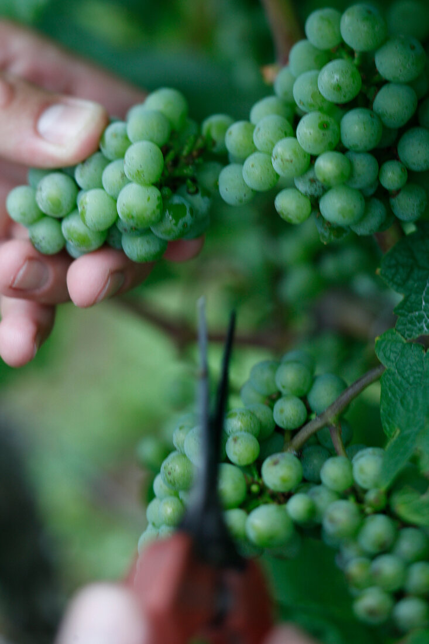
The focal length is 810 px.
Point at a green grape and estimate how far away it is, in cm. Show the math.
Position in the image: (401, 59)
Edge pixels: (376, 66), (424, 52)
Size in pixels = sqrt((424 - 376)^2 + (66 - 52)^2) = 50 px
Physical size: about 1.2 cm
Depth = focal length * physical size / size in pixels = 810 * 1.2 / 50 = 19.4 cm
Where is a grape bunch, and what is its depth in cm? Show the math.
Position in the image: (126, 186)
Edge pixels: (30, 234), (213, 143)
Size in pixels = sqrt((213 - 30)^2 + (234 - 143)^2) = 204 px
Physical size: about 5.6 cm
Depth = focal length * physical size / size in pixels = 810 * 5.6 / 204 = 22.2 cm
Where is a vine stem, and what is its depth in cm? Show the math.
Position in the image: (335, 408)
Edge pixels: (287, 451), (383, 365)
Size in pixels = sqrt((383 - 287)^2 + (451 - 365)^2) = 129 px
Physical size: about 3.1 cm
Depth = focal length * physical size / size in pixels = 810 * 3.1 / 129 = 19.5 cm
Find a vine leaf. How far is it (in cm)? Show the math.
Position in the image: (402, 400)
Edge pixels: (390, 482), (401, 335)
Size in pixels = sqrt((401 - 390)^2 + (482 - 335)^2) = 147 px
Physical size: about 3.5 cm
Depth = focal length * physical size / size in pixels = 810 * 3.5 / 147 = 19.3 cm
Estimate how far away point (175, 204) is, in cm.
21.4
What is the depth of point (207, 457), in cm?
15.4
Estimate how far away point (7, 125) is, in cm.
25.1
